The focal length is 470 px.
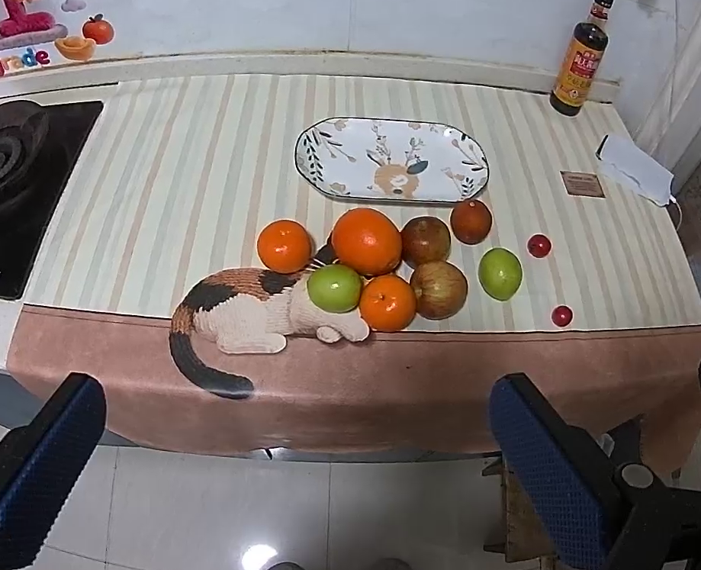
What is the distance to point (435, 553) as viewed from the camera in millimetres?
1094

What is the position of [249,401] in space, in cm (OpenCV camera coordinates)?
(-11.0, 13.1, 50.1)

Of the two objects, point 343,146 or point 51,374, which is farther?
point 343,146

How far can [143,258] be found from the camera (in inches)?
22.35

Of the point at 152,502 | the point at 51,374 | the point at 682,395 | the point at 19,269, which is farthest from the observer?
the point at 152,502

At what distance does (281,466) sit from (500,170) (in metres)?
0.917

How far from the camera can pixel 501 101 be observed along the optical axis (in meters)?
0.770

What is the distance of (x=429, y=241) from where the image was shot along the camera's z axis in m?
0.549

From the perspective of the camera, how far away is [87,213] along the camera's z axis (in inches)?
23.43

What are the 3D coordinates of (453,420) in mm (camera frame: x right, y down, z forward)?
(127, 164, 544)

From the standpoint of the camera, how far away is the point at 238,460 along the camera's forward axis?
1.171m

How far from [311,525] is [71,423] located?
1.180 meters

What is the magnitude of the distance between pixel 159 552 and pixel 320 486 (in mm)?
474

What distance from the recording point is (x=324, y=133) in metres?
0.672

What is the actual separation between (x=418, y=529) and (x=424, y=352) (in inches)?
32.65

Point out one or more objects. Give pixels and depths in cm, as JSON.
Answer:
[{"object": "empty oval plate", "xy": [391, 162], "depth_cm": 66.6}, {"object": "striped cloth", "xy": [170, 178], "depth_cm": 63.5}]

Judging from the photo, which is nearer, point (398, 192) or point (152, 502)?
point (398, 192)

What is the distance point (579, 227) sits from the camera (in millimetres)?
643
